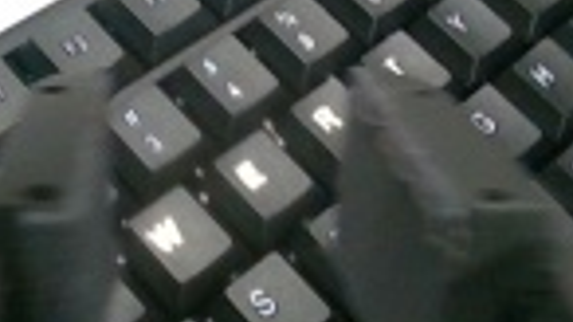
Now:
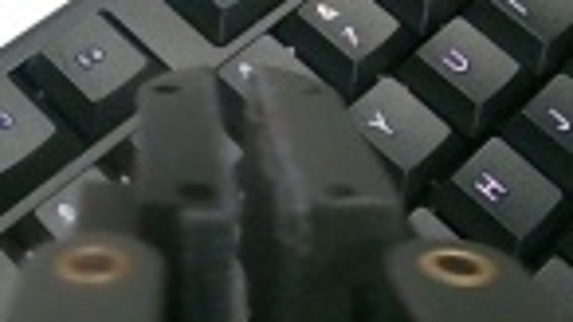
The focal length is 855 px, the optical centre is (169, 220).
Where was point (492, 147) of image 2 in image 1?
[545, 45]
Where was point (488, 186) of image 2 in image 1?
[541, 74]
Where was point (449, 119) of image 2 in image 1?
[511, 24]
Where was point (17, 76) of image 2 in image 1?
out of view
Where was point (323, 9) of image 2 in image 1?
out of view
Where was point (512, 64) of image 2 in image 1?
out of view
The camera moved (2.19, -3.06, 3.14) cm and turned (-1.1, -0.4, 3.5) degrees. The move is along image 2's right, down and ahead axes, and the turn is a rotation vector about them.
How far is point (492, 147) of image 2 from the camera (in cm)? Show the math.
Same point in image 1: (545, 45)
Lens distortion: small
Without the rotation = (545, 45) rotated by (1.1, 0.4, -3.5) degrees = (542, 4)
Parallax in y = 4 − 147 = -143 px
Pixels from centre = 4 − 220 = -216 px
Depth = (focal length × move down − pixels from centre × move ahead) / parallax = (855 × (-3.06) − (-216) × 3.14) / (-143) = (-2616.3 − (-678.24)) / (-143) = -1938.06 / (-143) = 13.6 cm
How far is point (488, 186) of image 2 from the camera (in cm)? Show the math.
Same point in image 1: (541, 74)
Lens distortion: small
Without the rotation = (541, 74) rotated by (1.1, 0.4, -3.5) degrees = (539, 34)
Parallax in y = 34 − 186 = -152 px
Pixels from centre = 34 − 220 = -186 px
Depth = (focal length × move down − pixels from centre × move ahead) / parallax = (855 × (-3.06) − (-186) × 3.14) / (-152) = (-2616.3 − (-584.04)) / (-152) = -2032.26 / (-152) = 13.4 cm
